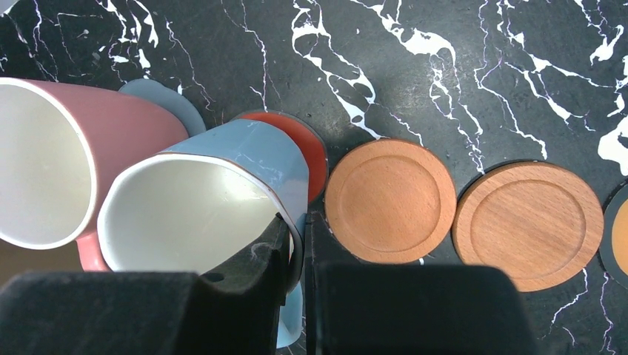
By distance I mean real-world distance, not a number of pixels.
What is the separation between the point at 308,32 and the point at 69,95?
0.466ft

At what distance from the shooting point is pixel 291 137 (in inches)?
9.01

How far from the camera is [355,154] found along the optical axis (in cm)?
22.0

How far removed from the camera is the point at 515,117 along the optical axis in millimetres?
204

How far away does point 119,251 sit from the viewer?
0.135 m

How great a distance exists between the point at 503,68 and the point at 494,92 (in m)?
0.015

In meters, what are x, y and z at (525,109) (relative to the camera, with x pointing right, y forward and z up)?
(0.134, 0.202, 0.045)

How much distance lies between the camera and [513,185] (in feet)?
0.678

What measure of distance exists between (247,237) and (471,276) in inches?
6.28

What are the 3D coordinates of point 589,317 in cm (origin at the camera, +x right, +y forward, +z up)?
(19.2, 22.2, -9.6)

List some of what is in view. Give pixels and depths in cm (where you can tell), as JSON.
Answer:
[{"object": "pink cup", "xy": [126, 126], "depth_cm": 16.9}, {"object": "red coaster", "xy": [307, 148]}, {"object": "blue cup", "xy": [244, 151], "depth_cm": 13.1}, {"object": "blue-grey coaster", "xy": [159, 100]}]

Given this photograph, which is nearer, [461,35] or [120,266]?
[120,266]

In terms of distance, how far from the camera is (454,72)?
205mm

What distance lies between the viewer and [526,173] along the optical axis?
20.2 centimetres

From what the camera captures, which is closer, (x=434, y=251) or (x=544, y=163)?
(x=544, y=163)

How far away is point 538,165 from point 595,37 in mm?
80

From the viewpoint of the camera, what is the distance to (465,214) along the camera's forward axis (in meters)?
0.215

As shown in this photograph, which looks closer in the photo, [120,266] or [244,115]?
[120,266]
